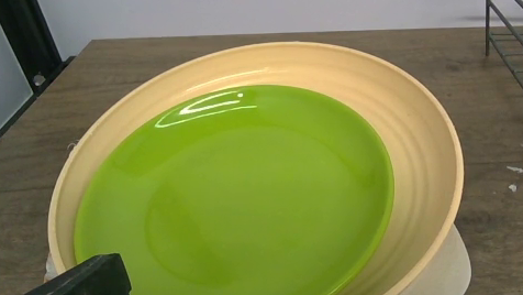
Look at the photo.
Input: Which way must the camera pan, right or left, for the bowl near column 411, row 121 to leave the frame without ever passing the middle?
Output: left
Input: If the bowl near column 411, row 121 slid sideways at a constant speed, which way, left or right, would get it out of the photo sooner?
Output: right
